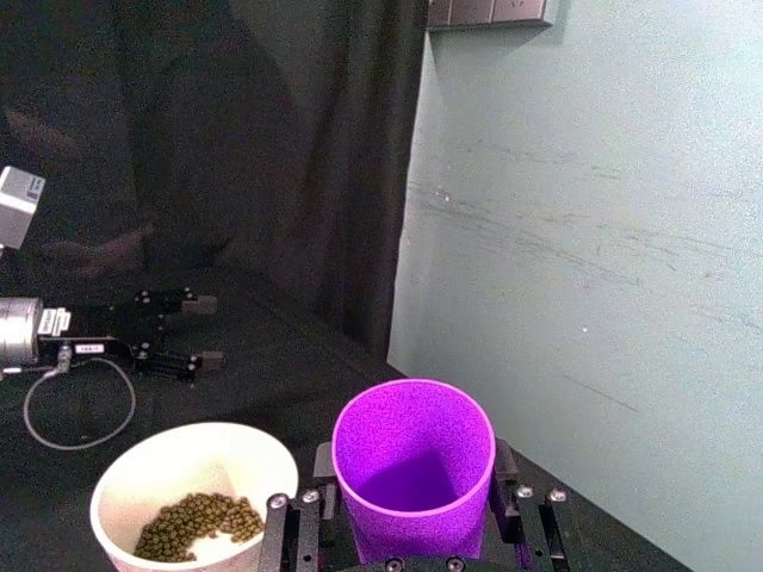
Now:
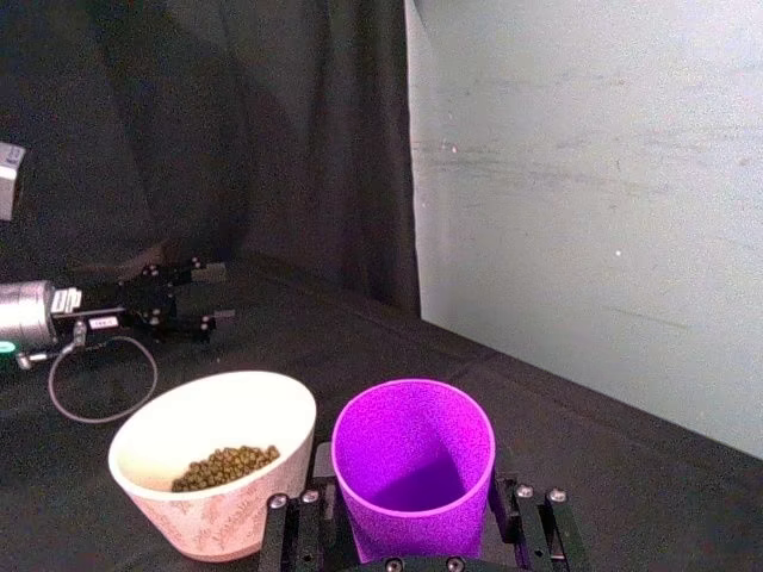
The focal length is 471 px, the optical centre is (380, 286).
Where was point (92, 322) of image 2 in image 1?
[78, 347]
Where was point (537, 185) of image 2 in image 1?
[520, 250]
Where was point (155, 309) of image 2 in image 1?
[145, 342]
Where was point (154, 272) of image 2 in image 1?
[145, 299]
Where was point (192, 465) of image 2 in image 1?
[163, 510]
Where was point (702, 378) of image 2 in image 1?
[641, 458]
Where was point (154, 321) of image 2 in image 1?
[142, 355]
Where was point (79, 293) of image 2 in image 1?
[67, 315]
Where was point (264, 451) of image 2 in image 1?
[235, 501]
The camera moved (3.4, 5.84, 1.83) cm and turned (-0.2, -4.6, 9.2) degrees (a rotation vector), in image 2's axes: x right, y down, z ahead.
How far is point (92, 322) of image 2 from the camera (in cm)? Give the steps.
In image 1: (78, 347)
Lens distortion: small
Corrected for the turn = (78, 347) rotated by (0.2, 4.6, -9.2) degrees = (141, 385)
Parallax in y = 385 − 322 = 63 px
Pixels from centre = 385 − 286 = 99 px
Depth = (focal length × move down − pixels from centre × move ahead) / parallax = (471 × 5.84 − 99 × 1.83) / 63 = (2750.64 − 181.17) / 63 = 2569.47 / 63 = 40.8 cm
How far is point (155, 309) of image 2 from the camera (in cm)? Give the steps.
In image 1: (145, 342)
Lens distortion: small
Corrected for the turn = (145, 342) rotated by (0.2, 4.6, -9.2) degrees = (202, 371)
Parallax in y = 371 − 309 = 62 px
Pixels from centre = 371 − 286 = 85 px
Depth = (focal length × move down − pixels from centre × move ahead) / parallax = (471 × 5.84 − 85 × 1.83) / 62 = (2750.64 − 155.55) / 62 = 2595.09 / 62 = 41.9 cm
